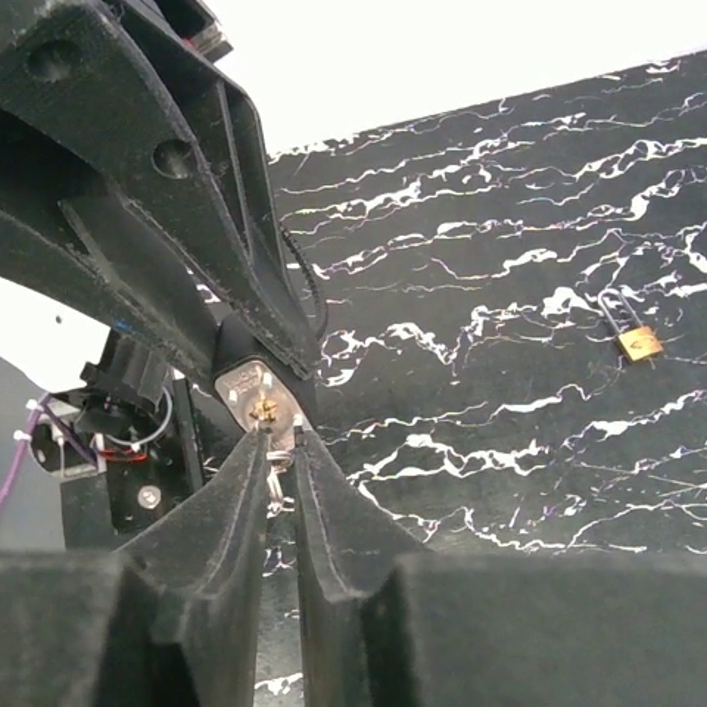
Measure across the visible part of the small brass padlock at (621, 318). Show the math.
Actual size ≈ 7.2 cm
Edges: (602, 291), (648, 356)
Size in the image = √((648 - 602)² + (356 - 291)²) = 80 px
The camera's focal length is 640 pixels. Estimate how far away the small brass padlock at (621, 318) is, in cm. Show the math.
Depth = focal length × actual size / size in the image = 640 × 7.2 / 80 = 57.6 cm
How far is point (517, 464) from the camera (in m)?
0.530
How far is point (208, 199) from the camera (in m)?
0.133
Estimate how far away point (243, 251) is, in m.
0.147
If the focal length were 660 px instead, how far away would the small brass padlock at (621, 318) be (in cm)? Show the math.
Depth = focal length × actual size / size in the image = 660 × 7.2 / 80 = 59.4 cm
